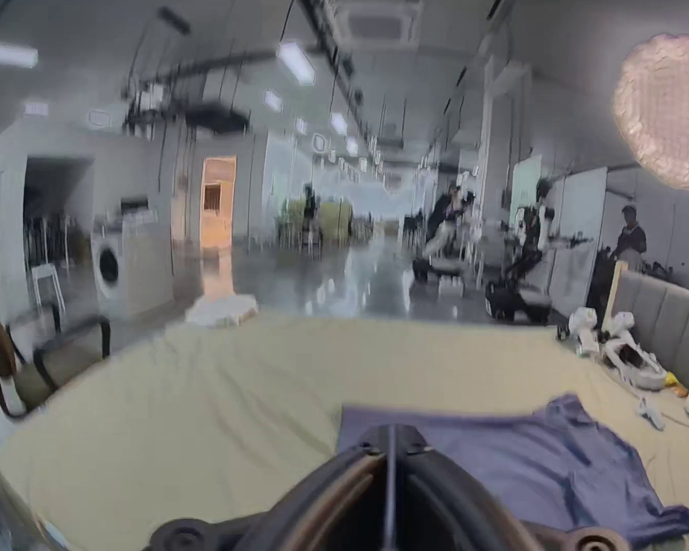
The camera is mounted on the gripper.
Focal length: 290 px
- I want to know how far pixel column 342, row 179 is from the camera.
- Approximately 745.2cm.
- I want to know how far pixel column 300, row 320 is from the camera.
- Approximately 112.4cm.
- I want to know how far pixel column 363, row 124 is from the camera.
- Approximately 717.5cm.
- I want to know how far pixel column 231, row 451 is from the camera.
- Approximately 44.6cm.
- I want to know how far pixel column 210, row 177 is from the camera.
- Approximately 692.8cm.
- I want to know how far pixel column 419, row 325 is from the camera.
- Approximately 114.2cm.
